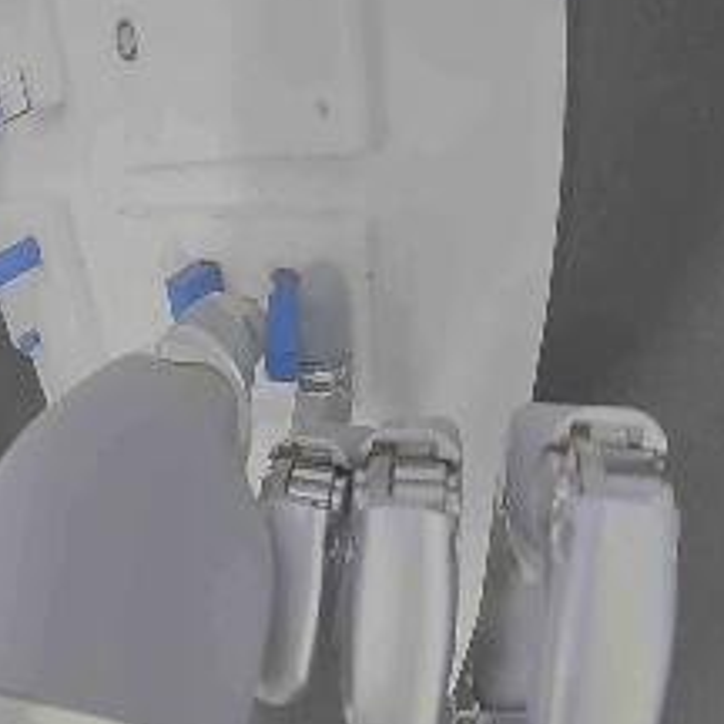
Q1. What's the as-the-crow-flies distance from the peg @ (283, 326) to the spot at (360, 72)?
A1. about 63 mm

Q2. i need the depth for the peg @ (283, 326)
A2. about 136 mm

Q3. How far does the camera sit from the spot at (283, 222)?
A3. about 138 mm

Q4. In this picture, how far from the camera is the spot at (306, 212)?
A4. about 137 mm

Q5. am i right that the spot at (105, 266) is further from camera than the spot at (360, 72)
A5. yes

